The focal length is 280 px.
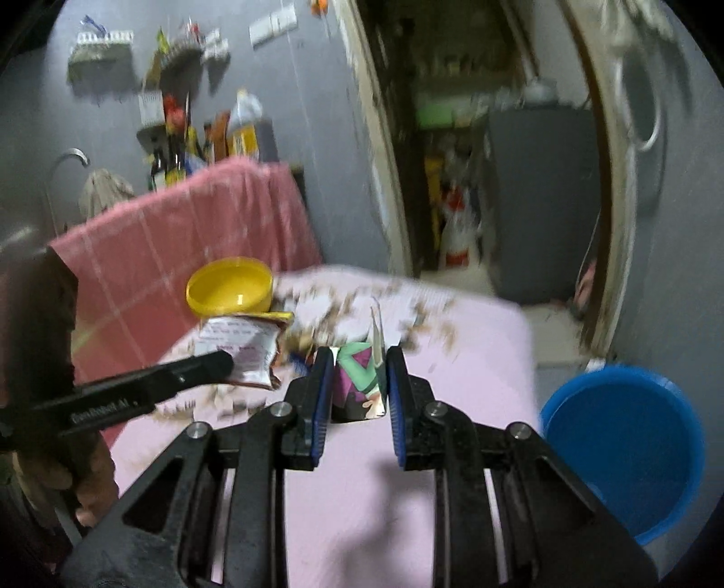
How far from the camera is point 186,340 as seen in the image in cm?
35.8

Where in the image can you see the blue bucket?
(625, 452)

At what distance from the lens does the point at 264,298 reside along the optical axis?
376 millimetres

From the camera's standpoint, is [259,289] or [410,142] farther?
[410,142]

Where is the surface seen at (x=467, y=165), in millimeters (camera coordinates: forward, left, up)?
(1389, -629, 694)

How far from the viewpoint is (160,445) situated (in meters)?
0.20

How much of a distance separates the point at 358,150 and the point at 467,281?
1018mm

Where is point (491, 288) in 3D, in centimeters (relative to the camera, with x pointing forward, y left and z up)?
(131.0, -68.8, -0.4)

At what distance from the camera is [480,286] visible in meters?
1.35

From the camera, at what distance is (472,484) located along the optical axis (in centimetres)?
4.6

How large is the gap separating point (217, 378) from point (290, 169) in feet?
2.31

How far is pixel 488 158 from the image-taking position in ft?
3.12

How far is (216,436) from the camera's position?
67mm

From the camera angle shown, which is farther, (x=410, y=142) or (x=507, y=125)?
(x=410, y=142)

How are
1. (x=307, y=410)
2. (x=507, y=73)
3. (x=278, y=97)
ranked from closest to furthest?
(x=307, y=410), (x=278, y=97), (x=507, y=73)

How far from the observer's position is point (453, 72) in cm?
137.7

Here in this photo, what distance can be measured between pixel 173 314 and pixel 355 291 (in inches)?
11.53

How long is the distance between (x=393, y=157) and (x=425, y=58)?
4.712 ft

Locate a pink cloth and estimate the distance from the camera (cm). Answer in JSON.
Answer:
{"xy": [190, 235], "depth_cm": 40.4}
